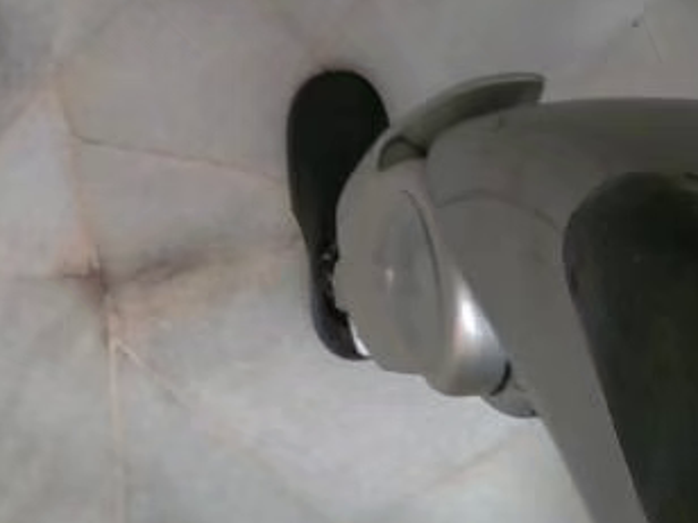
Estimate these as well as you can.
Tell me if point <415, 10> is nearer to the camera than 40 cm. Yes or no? No
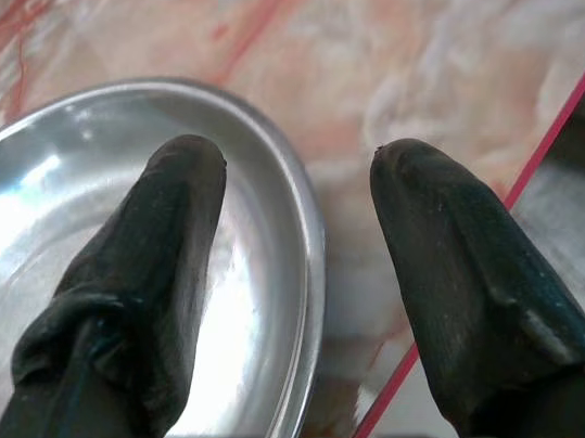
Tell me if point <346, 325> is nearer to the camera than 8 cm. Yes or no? No
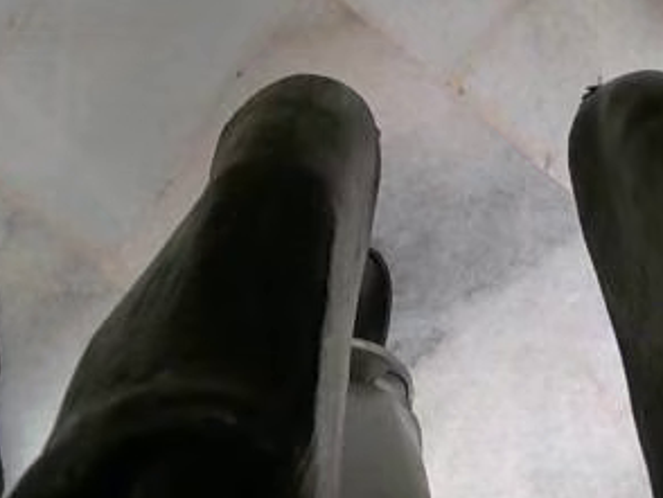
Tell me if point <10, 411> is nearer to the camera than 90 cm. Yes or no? Yes
